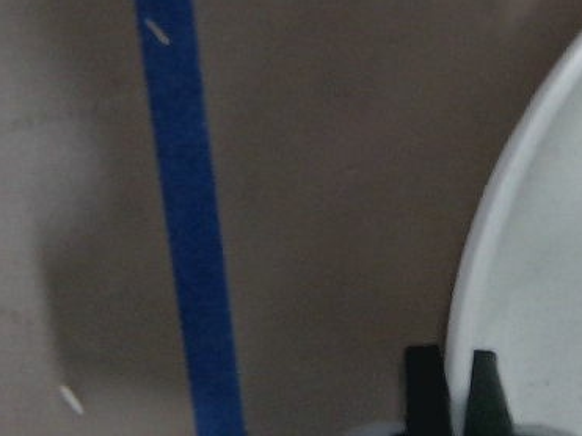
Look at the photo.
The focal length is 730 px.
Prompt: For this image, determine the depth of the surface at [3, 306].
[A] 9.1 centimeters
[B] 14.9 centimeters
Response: [B]

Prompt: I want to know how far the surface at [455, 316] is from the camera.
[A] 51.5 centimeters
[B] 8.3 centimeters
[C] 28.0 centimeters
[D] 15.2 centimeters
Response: [D]

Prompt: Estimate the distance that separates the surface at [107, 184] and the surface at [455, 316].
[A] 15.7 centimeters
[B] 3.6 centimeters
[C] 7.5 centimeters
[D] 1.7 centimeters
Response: [C]

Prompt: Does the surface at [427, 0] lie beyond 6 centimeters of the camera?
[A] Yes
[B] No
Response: [A]

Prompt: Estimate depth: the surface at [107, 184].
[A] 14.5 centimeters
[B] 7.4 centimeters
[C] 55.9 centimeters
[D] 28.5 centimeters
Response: [A]

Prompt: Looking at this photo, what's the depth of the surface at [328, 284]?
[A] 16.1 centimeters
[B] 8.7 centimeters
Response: [A]

